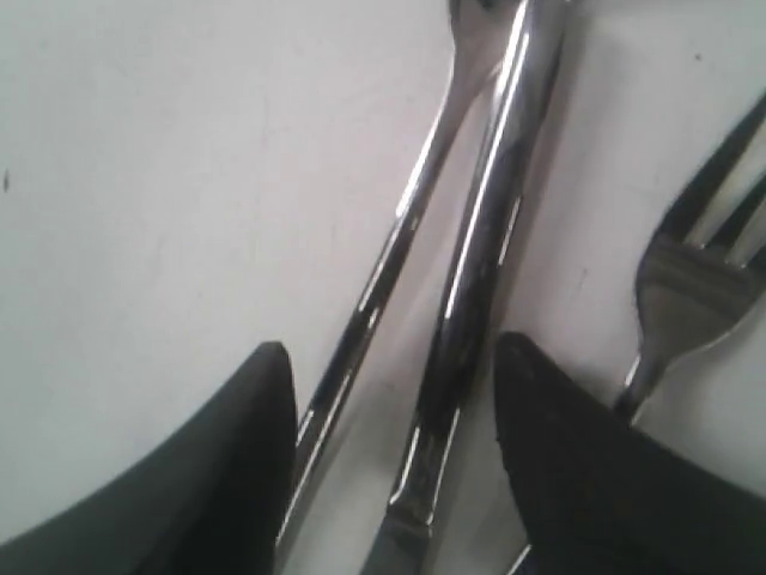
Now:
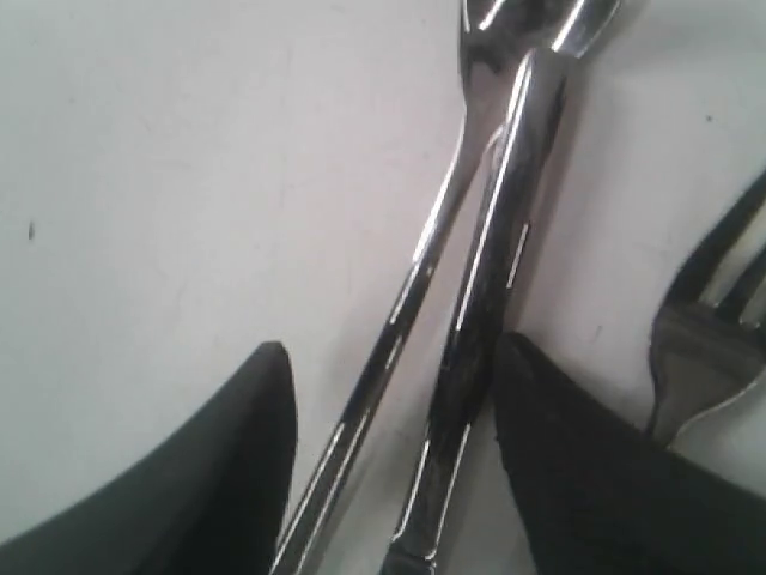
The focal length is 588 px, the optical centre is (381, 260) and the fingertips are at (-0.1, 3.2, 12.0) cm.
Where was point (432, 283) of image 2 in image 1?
[417, 235]
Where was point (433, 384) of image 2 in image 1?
[424, 349]
